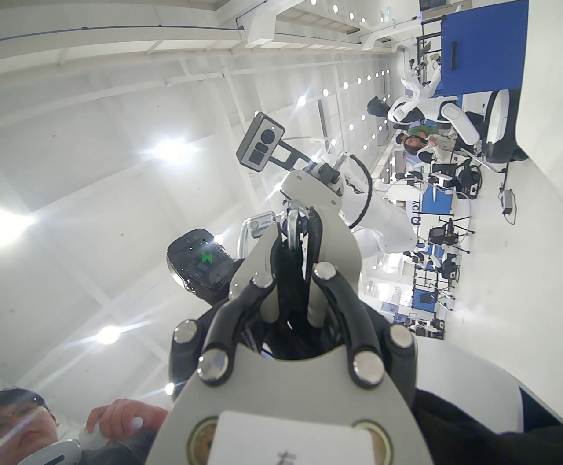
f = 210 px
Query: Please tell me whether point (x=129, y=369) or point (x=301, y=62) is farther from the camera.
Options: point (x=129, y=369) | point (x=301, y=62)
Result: point (x=301, y=62)
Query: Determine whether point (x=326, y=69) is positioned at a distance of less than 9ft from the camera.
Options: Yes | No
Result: No
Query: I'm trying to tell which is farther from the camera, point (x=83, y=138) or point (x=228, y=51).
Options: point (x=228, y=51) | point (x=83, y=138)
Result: point (x=228, y=51)
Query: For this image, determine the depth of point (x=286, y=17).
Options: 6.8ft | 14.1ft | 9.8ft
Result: 14.1ft
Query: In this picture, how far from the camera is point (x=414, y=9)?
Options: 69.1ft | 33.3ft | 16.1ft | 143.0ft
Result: 16.1ft
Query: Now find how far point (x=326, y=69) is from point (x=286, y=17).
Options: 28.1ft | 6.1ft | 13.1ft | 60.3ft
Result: 6.1ft
